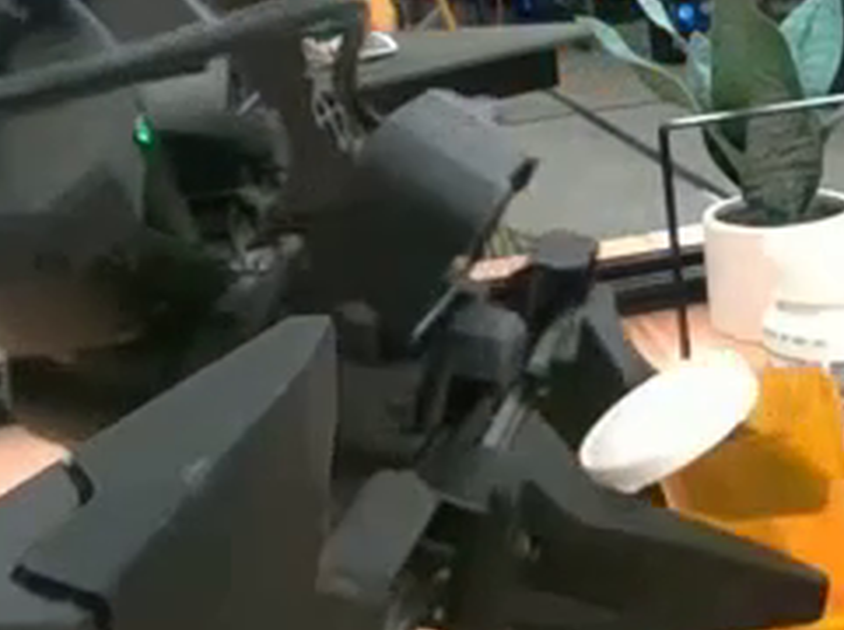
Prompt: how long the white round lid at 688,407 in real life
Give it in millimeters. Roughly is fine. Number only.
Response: 44

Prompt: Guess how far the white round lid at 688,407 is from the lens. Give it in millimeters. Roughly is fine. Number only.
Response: 255

